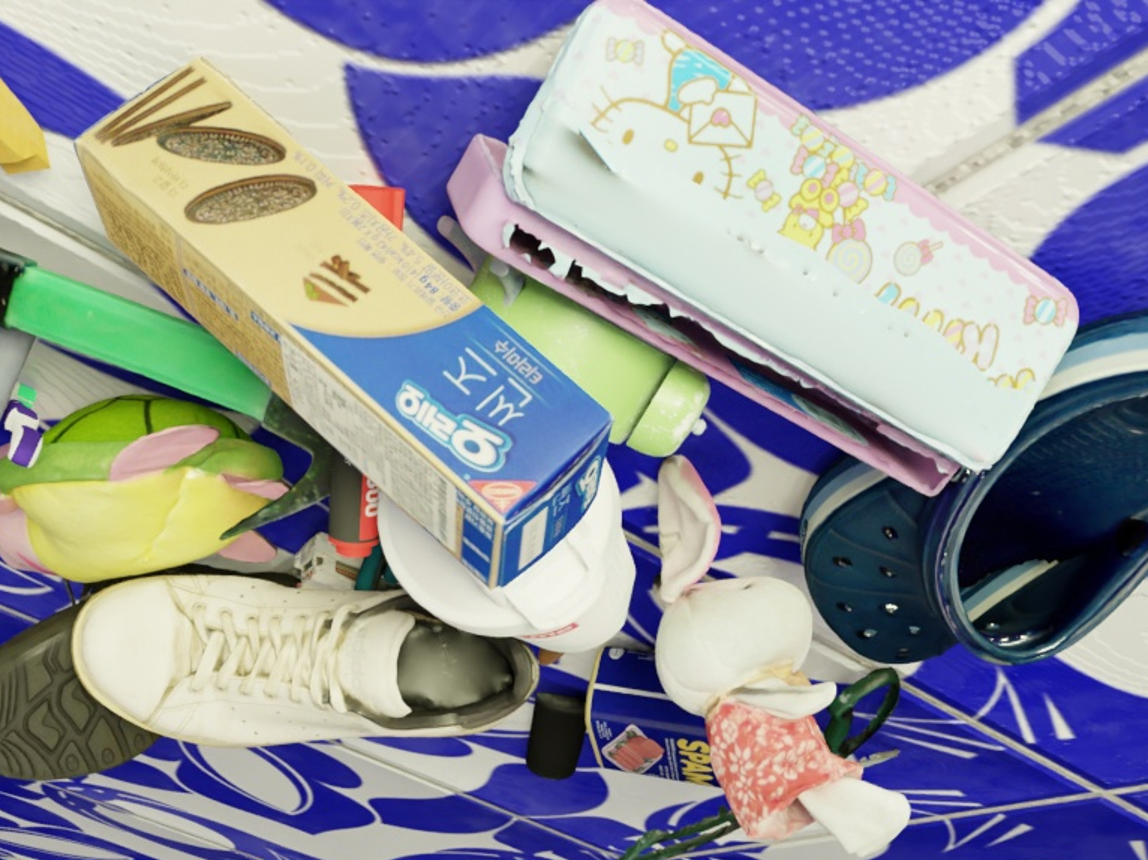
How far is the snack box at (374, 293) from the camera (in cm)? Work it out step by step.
Edges: (108, 115), (576, 528)
Real span across the line of sight ≈ 21.4 cm
Apparent span = √((576 - 108)² + (528 - 115)²) = 624 px
Focal length ≈ 1380 px
Distance = focal length · real span / apparent span = 1380 · 21.4 / 624 = 47.3 cm
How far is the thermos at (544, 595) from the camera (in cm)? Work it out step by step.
Edges: (385, 558), (633, 558)
Real span across the line of sight ≈ 11.0 cm
Apparent span = 633 - 385 = 248 px
Distance = focal length · real span / apparent span = 1380 · 11.0 / 248 = 61.2 cm
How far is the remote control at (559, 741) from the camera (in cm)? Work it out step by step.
Edges: (562, 694), (550, 779)
Real span across the line of sight ≈ 6.2 cm
Apparent span = √((562 - 550)² + (779 - 694)²) = 86 px
Distance = focal length · real span / apparent span = 1380 · 6.2 / 86 = 99.5 cm
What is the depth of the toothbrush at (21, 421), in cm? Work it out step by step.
Edges: (19, 384), (28, 466)
Real span across the line of sight ≈ 3.8 cm
Apparent span = √((28 - 19)² + (466 - 384)²) = 82 px
Distance = focal length · real span / apparent span = 1380 · 3.8 / 82 = 64.0 cm
